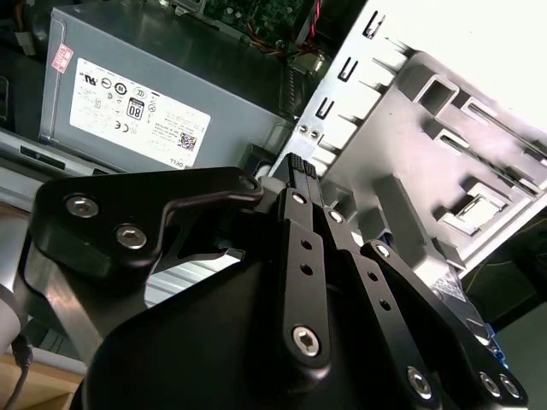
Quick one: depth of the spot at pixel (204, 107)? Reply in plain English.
The z-distance from the camera to the spot at pixel (204, 107) is 20 centimeters.
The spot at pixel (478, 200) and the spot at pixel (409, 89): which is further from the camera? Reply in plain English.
Between the spot at pixel (478, 200) and the spot at pixel (409, 89), the greater distance from the camera belongs to the spot at pixel (478, 200).
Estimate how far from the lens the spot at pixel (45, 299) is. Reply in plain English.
From the lens, the spot at pixel (45, 299) is about 8 centimeters away.
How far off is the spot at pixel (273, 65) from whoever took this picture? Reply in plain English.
Along the camera's viewing axis, the spot at pixel (273, 65) is 29 centimeters out.
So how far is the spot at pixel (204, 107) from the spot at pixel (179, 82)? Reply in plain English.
Taking depth into account, the spot at pixel (204, 107) and the spot at pixel (179, 82) are 2 centimeters apart.
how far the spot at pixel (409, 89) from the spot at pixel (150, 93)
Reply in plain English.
The real-world distance between the spot at pixel (409, 89) and the spot at pixel (150, 93) is approximately 24 centimeters.
